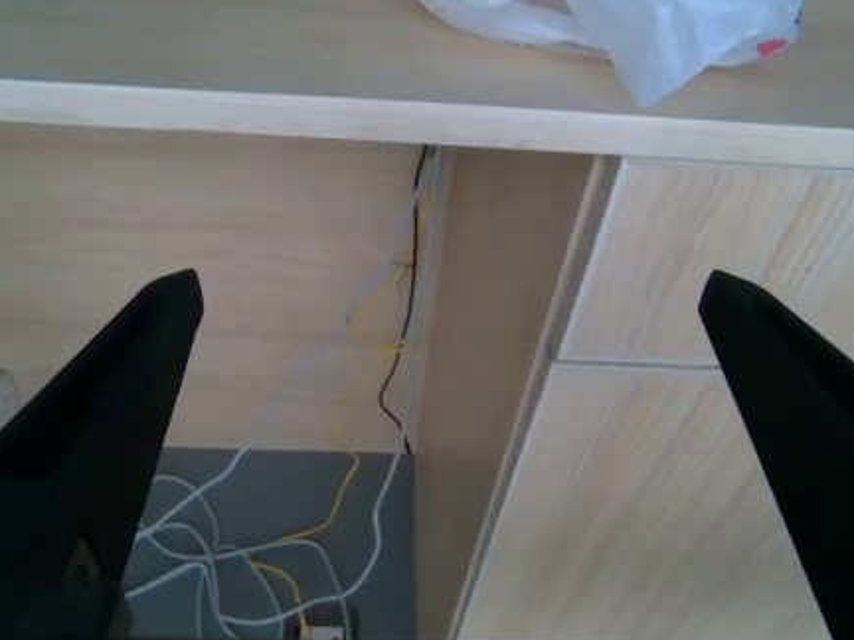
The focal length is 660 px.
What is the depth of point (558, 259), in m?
0.353
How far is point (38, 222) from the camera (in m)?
0.882
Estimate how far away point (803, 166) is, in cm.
27.8
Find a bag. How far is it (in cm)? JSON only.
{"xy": [679, 10], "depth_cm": 24.1}
